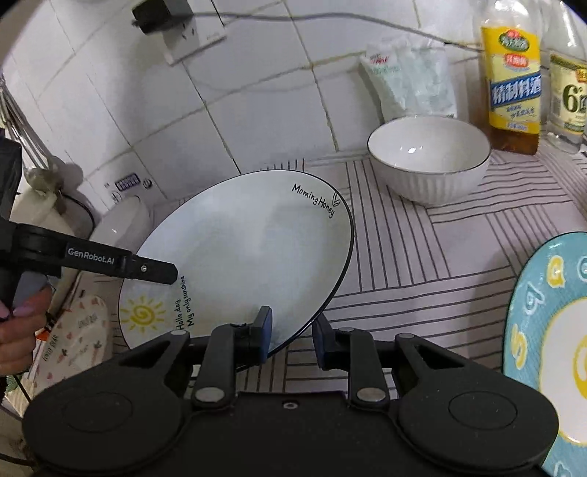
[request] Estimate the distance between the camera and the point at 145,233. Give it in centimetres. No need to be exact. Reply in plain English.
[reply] 34 centimeters, roughly.
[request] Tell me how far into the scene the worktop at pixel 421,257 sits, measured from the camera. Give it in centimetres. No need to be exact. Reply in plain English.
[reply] The depth is 20 centimeters.
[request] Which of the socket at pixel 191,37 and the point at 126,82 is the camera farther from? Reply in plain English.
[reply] That's the point at 126,82.
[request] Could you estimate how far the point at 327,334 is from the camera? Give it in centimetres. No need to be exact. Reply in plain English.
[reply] That's 9 centimeters.
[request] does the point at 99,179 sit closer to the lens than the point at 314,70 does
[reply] no
